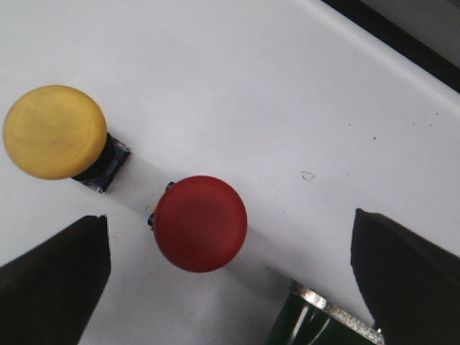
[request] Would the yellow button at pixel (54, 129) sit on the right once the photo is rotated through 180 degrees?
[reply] Yes.
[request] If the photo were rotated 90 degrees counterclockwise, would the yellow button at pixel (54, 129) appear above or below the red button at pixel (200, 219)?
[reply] Below.
